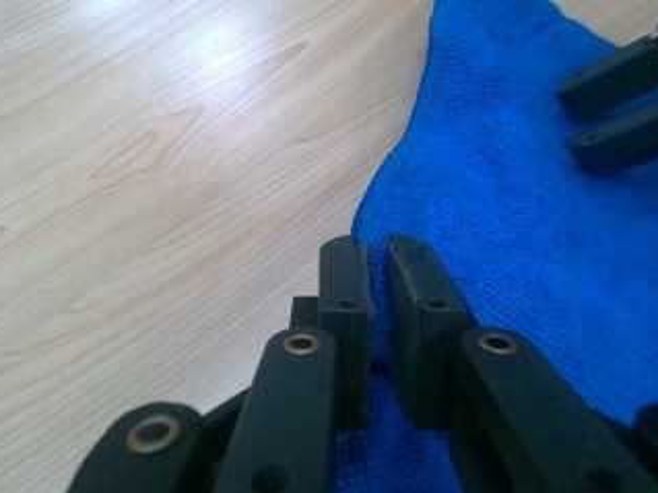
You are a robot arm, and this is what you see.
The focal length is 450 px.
Q: What's the camera depth reading for the spot at pixel (432, 411)? A rough figure will do. Reply in plain English.
A: Depth: 8 centimeters.
Q: How far apart, point to point, are the spot at pixel (541, 97) and the spot at pixel (254, 56)? A rough figure will do. Reply in plain English.
A: ~15 centimeters
Q: Could you figure out which of the spot at pixel (254, 56) and the spot at pixel (116, 229) is farther away? Reply in plain English.
A: I'd go with the spot at pixel (254, 56).
Q: Tell me which of the spot at pixel (388, 100) and the spot at pixel (654, 215) is more distant from the lens. Reply in plain English.
A: The spot at pixel (388, 100) is further away.
Q: Report the point-to-point distance between the spot at pixel (432, 411) and the spot at pixel (116, 229). A rough figure will do. Reply in plain English.
A: I'd say 15 centimeters.
Q: Could you estimate how far the spot at pixel (541, 97) is from the camera? A rough figure will do. Reply in plain English.
A: It's roughly 22 centimeters from the lens.
Q: camera to the spot at pixel (337, 122) distance pls
A rough figure will do. Reply in plain English.
A: 21 centimeters from the camera.
